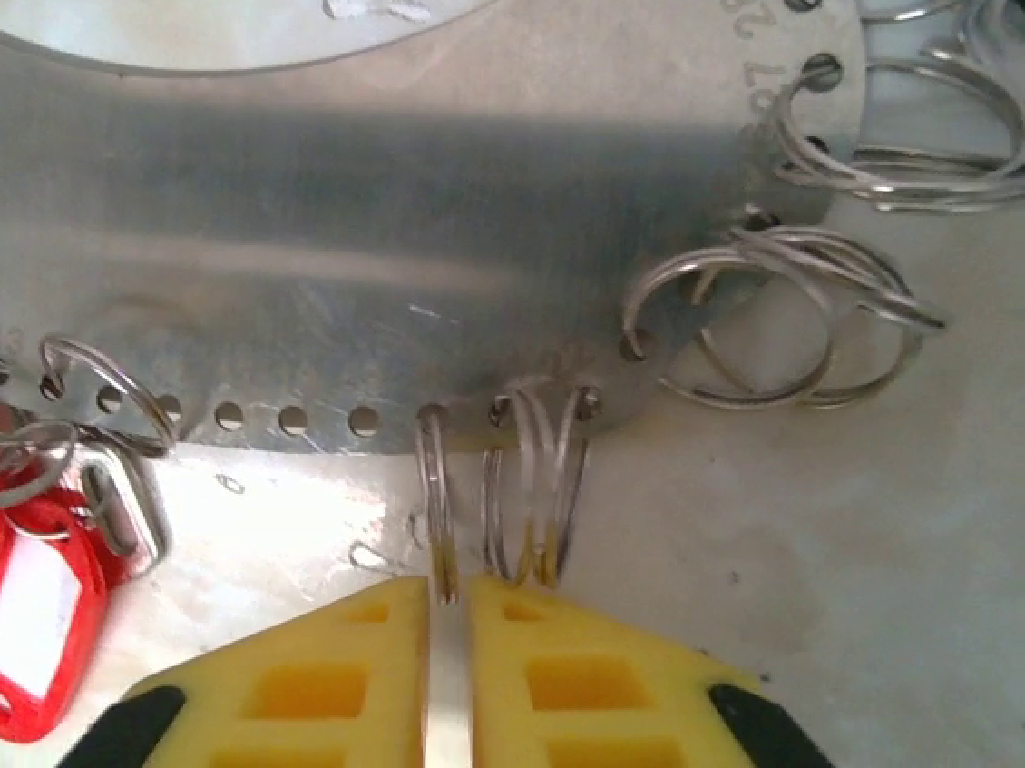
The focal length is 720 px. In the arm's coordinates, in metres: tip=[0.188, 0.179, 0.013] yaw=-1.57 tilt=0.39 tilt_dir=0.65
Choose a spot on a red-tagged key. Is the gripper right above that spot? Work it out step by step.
Red-tagged key: pixel (31, 627)
Where the gripper would land: (460, 585)
Gap right in the picture ≈ -0.071 m
Gap up in the picture ≈ -0.014 m
Picture right, in the arm's axes = (cos(yaw), sin(yaw)) = (cos(-1.57), sin(-1.57)) = (0.001, -1.000)
Picture up, in the arm's axes = (-sin(yaw), cos(yaw)) = (1.000, 0.001)
Move = gap right × picture right + gap up × picture up = -0.071 × (0.001, -1.000) + (-0.014) × (1.000, 0.001) = (-0.014, 0.071) m
New position = tip + move = (0.188, 0.179) + (-0.014, 0.071) = (0.174, 0.250) m
Distance to move = √((-0.014)² + 0.071²) = 0.072 m
Lined up (within 0.02 m)? 0.072 ≥ 0.02, so no
